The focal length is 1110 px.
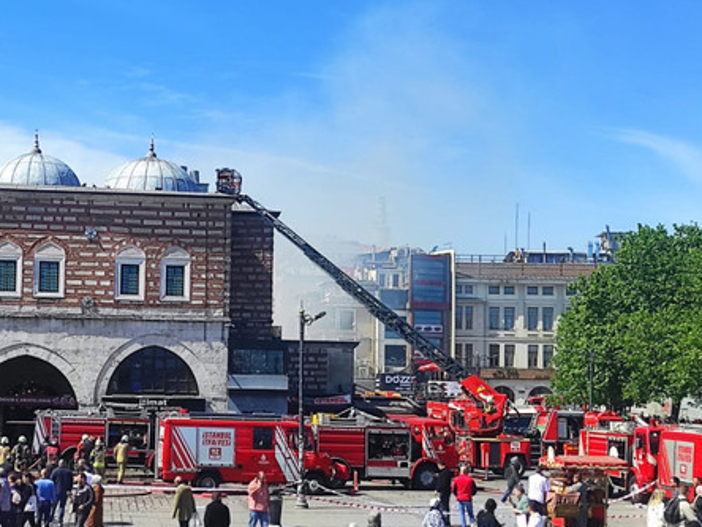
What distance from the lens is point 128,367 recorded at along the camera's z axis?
42.6 metres

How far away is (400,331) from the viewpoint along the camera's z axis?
4961cm

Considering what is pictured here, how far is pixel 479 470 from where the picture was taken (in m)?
39.1

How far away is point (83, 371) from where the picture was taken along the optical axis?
136 feet

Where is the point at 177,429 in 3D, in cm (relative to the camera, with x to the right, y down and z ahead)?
(-499, 480, 3173)

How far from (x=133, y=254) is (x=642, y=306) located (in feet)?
79.6

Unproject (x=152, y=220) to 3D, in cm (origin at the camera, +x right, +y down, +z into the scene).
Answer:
(-770, -167, 4278)

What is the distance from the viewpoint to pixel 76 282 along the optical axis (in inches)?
1647

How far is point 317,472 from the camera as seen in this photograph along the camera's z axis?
3292 cm

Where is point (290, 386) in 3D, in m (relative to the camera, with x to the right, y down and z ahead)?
(-2.72, 5.52, 49.65)

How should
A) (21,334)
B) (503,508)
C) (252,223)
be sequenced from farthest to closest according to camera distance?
(252,223), (21,334), (503,508)

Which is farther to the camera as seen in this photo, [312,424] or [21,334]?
[21,334]

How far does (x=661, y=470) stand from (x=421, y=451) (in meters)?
6.96

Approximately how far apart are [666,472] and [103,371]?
20.7m

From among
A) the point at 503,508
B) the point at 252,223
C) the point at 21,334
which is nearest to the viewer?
the point at 503,508

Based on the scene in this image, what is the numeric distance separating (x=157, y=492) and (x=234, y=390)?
13.6m

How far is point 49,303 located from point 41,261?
163cm

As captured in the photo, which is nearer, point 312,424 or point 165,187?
point 312,424

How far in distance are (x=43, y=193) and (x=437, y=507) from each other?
27943mm

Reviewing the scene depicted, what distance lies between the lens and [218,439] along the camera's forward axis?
105 ft

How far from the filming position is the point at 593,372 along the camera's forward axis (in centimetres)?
5224

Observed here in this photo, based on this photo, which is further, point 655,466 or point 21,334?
point 21,334

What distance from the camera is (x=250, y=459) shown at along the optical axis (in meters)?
32.2
